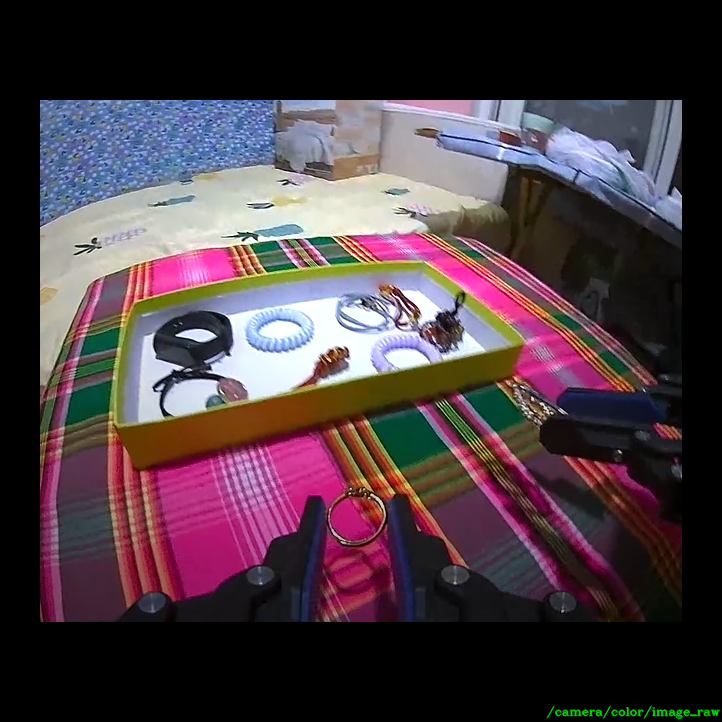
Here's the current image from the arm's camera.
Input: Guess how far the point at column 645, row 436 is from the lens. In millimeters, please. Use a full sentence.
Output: The point at column 645, row 436 lies at roughly 106 mm from the camera.
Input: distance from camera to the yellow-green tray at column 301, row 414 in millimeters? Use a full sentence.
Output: The z-distance from the camera to the yellow-green tray at column 301, row 414 is 196 mm.
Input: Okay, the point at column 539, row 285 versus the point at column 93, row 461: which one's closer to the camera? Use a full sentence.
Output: Checking the point at column 539, row 285 against the point at column 93, row 461, the one with less depth is the point at column 93, row 461.
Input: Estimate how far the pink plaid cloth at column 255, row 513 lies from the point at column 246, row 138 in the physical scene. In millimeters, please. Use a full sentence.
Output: Taking depth into account, the point at column 246, row 138 and the pink plaid cloth at column 255, row 513 are 1670 mm apart.
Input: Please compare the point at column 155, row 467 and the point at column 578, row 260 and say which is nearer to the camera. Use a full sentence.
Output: Comparing the point at column 155, row 467 with the point at column 578, row 260, the nearer to the camera is the point at column 155, row 467.
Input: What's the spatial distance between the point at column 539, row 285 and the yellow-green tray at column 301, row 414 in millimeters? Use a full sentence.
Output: The distance of the point at column 539, row 285 from the yellow-green tray at column 301, row 414 is about 410 mm.
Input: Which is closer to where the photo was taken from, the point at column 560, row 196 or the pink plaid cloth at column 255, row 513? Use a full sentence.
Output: Between the point at column 560, row 196 and the pink plaid cloth at column 255, row 513, the one more in the foreground is the pink plaid cloth at column 255, row 513.
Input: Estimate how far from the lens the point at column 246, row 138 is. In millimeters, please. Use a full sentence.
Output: The estimated depth of the point at column 246, row 138 from the camera is 1337 mm.
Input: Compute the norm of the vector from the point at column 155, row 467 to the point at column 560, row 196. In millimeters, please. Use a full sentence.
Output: The vector from the point at column 155, row 467 to the point at column 560, row 196 has a length of 1378 mm.
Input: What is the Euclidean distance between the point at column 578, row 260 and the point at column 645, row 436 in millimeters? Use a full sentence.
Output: A straight line from the point at column 578, row 260 to the point at column 645, row 436 would be 1412 mm long.
